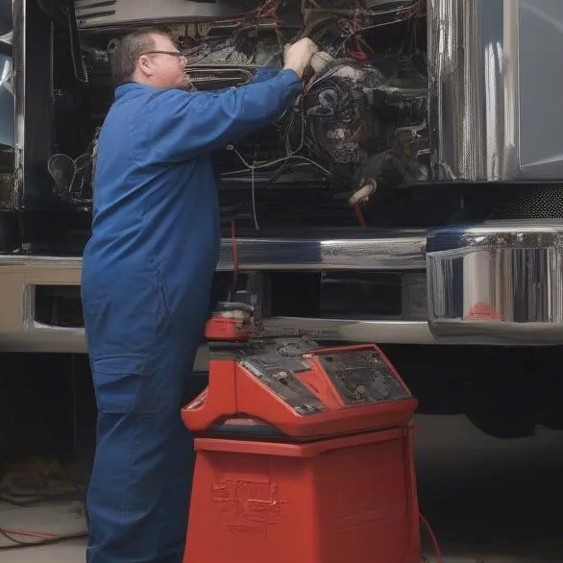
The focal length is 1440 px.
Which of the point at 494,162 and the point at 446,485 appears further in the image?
the point at 446,485

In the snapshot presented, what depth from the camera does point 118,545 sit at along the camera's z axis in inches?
141

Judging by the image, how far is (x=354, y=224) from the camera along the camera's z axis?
4.30 metres

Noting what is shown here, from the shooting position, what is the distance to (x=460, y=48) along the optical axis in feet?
11.7

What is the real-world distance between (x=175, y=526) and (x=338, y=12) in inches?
60.2

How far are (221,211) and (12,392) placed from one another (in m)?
0.96

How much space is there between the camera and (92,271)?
146 inches

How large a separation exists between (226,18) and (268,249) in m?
0.85

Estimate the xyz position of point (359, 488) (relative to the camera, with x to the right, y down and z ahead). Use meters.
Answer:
(0.18, 0.48, 3.40)

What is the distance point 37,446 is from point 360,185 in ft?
5.92

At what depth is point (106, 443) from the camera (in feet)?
12.0

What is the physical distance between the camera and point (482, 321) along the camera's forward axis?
10.9 feet

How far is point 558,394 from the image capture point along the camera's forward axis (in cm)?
446

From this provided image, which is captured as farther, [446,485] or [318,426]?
[446,485]

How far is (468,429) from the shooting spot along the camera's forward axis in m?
7.18

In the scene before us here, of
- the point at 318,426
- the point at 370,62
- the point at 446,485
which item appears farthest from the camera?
the point at 446,485

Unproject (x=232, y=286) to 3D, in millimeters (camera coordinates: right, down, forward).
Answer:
(-133, 14, 3869)

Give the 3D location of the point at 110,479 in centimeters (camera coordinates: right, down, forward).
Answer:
(-43, 50, 362)

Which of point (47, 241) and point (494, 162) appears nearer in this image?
point (494, 162)

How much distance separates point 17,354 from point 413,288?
163 centimetres

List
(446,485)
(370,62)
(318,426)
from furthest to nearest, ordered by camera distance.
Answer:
(446,485)
(370,62)
(318,426)

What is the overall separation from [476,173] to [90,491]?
4.14 ft

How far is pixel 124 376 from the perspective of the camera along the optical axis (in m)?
3.61
